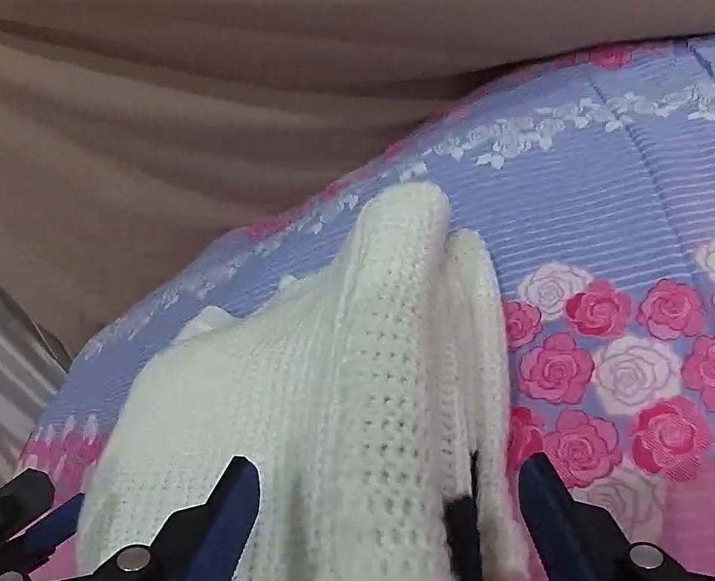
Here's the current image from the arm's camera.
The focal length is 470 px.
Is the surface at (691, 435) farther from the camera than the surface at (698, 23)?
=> no
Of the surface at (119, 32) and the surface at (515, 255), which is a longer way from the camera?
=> the surface at (119, 32)
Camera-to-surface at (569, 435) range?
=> 0.158 metres
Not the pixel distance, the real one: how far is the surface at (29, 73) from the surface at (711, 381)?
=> 0.628 metres
